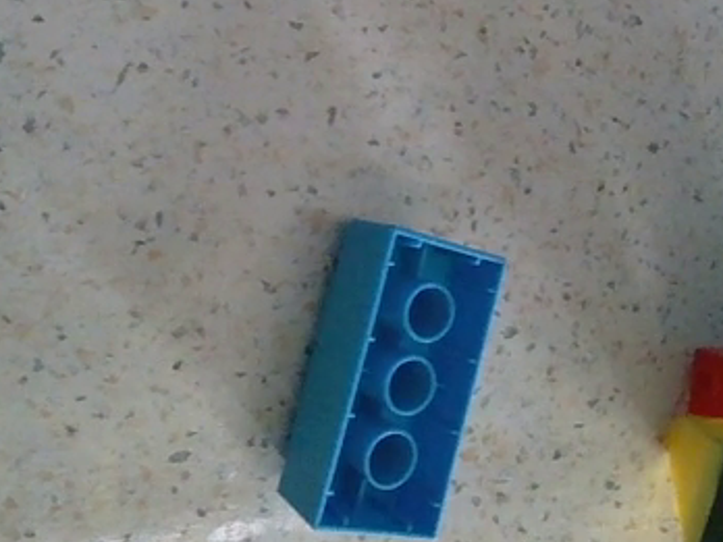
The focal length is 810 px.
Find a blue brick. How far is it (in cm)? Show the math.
Location: (410, 300)
Endpoints: (351, 530), (427, 236)
Size in the image = √((427 − 351)² + (530 − 236)²) = 304 px
Physical size ≈ 6.4 cm
Depth = focal length × physical size ÷ size in the image = 810 × 6.4 ÷ 304 = 17.1 cm
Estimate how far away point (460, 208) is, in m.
0.204
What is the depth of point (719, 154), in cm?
24.6
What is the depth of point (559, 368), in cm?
22.0
